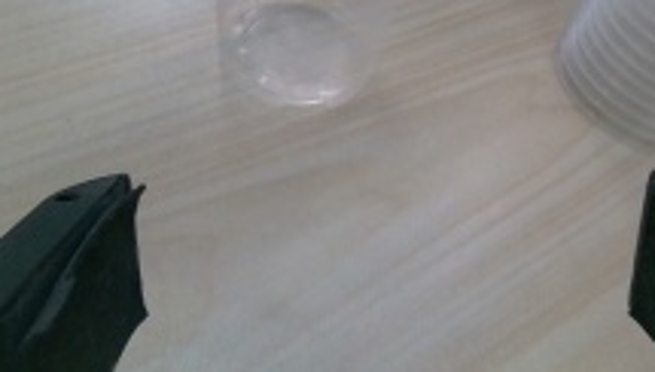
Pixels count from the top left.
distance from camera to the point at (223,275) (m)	0.167
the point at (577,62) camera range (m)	0.216
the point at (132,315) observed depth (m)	0.097
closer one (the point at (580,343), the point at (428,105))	point at (580,343)
